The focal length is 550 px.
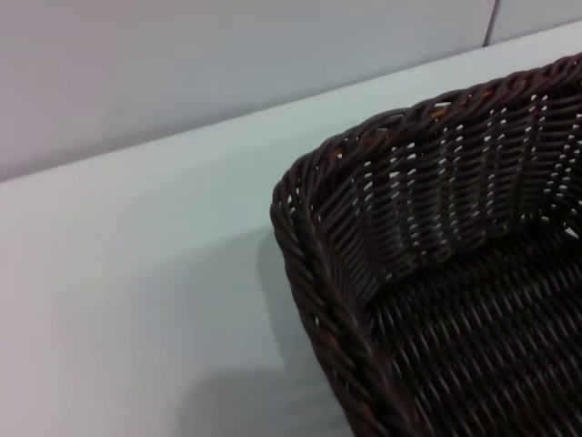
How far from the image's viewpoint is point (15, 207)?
0.39m

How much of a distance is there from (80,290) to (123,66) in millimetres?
142

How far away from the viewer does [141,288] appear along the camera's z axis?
344 millimetres

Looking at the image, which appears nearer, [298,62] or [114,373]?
[114,373]

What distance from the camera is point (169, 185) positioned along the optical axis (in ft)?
1.29

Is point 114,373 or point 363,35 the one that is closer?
point 114,373

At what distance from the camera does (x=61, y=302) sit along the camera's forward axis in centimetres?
33.9

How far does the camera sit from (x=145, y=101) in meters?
0.38

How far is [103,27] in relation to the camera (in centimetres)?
32.5

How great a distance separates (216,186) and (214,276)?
0.07m

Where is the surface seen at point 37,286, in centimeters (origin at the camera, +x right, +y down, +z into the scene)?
(-15.3, 4.1, 34.7)

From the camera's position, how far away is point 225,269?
351 mm

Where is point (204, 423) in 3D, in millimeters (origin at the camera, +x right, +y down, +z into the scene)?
(-43, 108, 297)

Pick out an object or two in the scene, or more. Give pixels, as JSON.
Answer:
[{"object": "brown basket", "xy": [436, 274]}]

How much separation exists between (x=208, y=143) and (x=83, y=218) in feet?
0.35

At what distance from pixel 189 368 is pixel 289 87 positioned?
0.722 ft

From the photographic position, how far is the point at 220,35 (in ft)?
1.18
